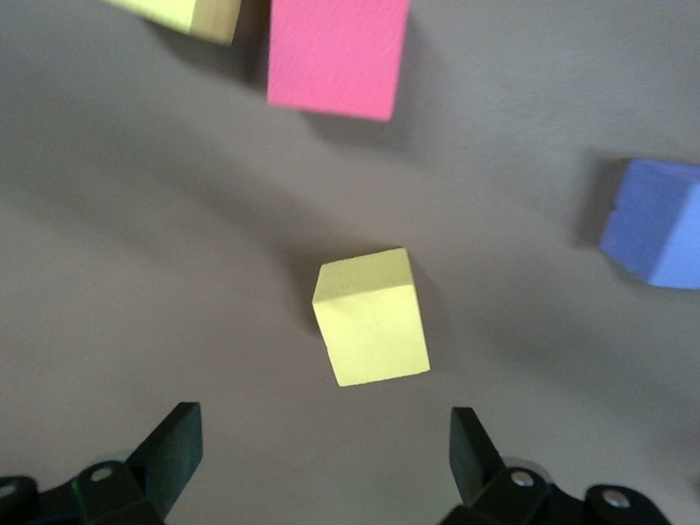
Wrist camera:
(1) Scanning the photo from its right edge to its left, does the centre come before or after the purple block at pixel [652, 230]?
Solution: after
(2) From the camera's view, which of right or left makes the statement 'the purple block at pixel [652, 230] lies to the ___ of the pink-red block at pixel [336, 49]' untrue?
Solution: left
(3) If rows were numbered upward starting from the bottom edge, which of the purple block at pixel [652, 230] or the pink-red block at pixel [336, 49] would be in a lower-numbered row?
Solution: the purple block
